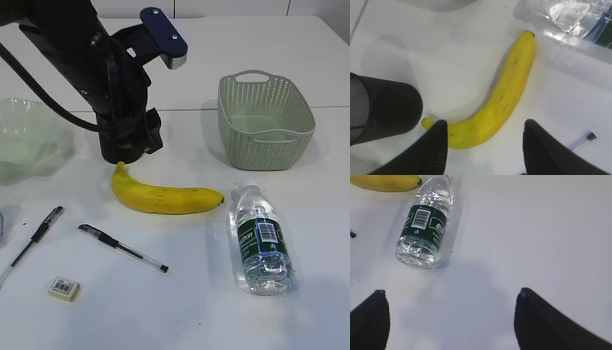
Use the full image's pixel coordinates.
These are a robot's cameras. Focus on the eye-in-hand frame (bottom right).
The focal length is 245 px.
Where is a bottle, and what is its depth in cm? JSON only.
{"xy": [425, 221], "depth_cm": 35.6}
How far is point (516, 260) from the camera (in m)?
0.369
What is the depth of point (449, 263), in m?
0.384
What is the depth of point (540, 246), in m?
0.373
